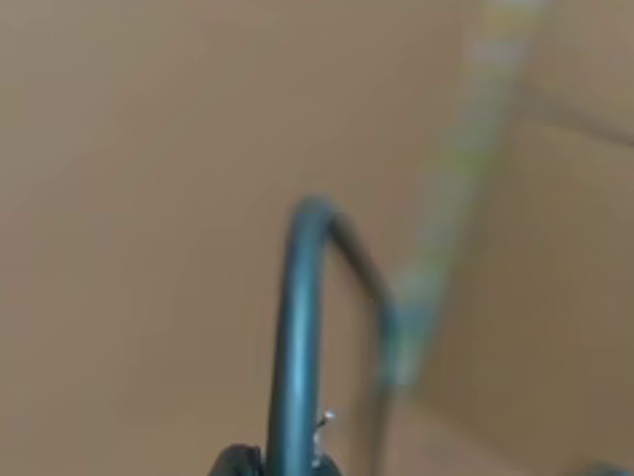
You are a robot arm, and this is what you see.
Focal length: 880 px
If I'm looking through this camera, how far away is the spot at pixel column 554, row 350, in mm? Roughly is fine. 1056 mm.
Do you think the spot at pixel column 210, row 41 or the spot at pixel column 492, row 243 is closer to the camera? The spot at pixel column 210, row 41.
Estimate the real-world distance between the spot at pixel column 425, row 203 and the spot at pixel column 449, row 251. Give it in mm. Roughly is fine. 74 mm.
Can you tell me which is farther away, the spot at pixel column 425, row 203 or the spot at pixel column 130, row 25? The spot at pixel column 425, row 203.
Please estimate how far the spot at pixel column 130, row 25 lies from the spot at pixel column 492, row 278. Give it in mm. Roughly is fine. 631 mm.
How far apart, point to point, are the spot at pixel column 210, row 41 and the spot at pixel column 554, row 350, in mm? Roughly is fine. 605 mm.
Checking: how far is the spot at pixel column 449, row 251 from my camera right now, in mm? Roughly is fine. 1113 mm.
How far off is the spot at pixel column 492, row 278 from whoever took this picture, in mm? Roughly is fine. 1084 mm.
